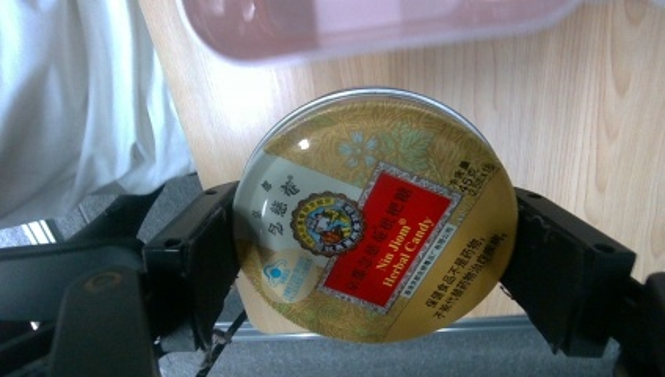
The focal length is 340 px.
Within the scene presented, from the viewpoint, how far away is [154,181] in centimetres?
36.2

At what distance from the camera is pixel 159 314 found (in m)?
0.07

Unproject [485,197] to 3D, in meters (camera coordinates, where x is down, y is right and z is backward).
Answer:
(0.002, 0.035, -0.079)

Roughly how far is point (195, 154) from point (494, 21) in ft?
0.84

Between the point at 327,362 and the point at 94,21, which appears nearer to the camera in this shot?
the point at 94,21

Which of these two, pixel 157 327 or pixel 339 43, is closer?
pixel 157 327

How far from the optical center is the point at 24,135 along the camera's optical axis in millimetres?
261

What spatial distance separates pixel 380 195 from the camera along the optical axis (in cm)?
7.9

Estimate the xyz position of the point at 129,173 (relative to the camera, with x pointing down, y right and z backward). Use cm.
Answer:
(-1.5, -20.5, -34.4)

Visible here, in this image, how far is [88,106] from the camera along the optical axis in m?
0.28

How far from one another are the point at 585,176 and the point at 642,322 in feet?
0.93

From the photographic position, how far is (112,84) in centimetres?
27.8

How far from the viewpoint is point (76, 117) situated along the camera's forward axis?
27.7 centimetres

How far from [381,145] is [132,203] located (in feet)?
1.70

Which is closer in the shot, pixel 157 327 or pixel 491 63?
pixel 157 327

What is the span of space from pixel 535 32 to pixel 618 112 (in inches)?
3.87

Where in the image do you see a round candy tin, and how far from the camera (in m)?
[375, 215], 0.081 m

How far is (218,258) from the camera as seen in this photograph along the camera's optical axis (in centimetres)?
8.1
